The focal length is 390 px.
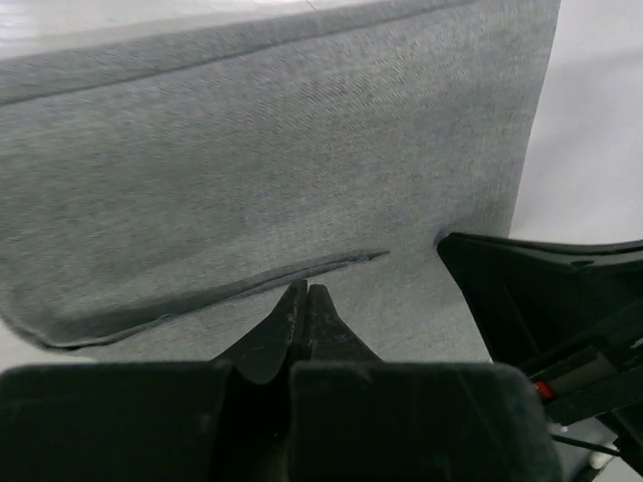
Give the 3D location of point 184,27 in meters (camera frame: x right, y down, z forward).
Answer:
(-0.046, -0.072, 0.127)

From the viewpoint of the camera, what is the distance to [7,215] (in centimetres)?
12.3

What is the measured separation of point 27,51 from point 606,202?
1.220 feet

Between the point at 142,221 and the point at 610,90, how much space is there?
28.4 cm

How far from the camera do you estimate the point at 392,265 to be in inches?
8.80

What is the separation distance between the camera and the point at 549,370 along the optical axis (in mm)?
166

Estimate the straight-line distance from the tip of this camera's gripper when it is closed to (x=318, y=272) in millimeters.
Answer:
50

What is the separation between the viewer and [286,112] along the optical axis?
5.76 inches

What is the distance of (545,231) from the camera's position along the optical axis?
289 mm

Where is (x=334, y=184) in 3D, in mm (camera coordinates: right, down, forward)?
(4, -28, 180)

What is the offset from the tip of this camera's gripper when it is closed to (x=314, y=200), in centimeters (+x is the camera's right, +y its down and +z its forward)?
(0.2, -3.7, 3.0)

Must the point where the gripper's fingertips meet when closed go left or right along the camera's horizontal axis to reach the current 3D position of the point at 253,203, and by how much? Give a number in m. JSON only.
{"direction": "left", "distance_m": 0.024}

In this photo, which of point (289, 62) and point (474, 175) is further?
point (474, 175)

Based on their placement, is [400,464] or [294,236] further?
[294,236]

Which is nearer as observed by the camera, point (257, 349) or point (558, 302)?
point (257, 349)

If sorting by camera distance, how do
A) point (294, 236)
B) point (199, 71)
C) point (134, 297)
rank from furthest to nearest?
point (294, 236), point (134, 297), point (199, 71)

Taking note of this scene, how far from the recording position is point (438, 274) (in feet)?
0.806

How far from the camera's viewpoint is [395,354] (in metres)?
0.266

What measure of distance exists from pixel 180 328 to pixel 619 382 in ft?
0.573

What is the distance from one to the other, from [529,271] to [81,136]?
18.9 cm

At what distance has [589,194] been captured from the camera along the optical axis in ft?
0.965

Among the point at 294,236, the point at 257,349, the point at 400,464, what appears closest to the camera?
the point at 400,464

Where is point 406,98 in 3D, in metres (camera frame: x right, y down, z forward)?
(0.035, -0.063, 0.167)

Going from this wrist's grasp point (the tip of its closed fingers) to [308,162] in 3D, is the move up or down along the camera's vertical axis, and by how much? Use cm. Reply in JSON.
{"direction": "up", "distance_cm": 5.2}

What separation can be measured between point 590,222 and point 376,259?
21.6 cm

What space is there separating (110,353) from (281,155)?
0.356 feet

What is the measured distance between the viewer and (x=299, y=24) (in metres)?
0.139
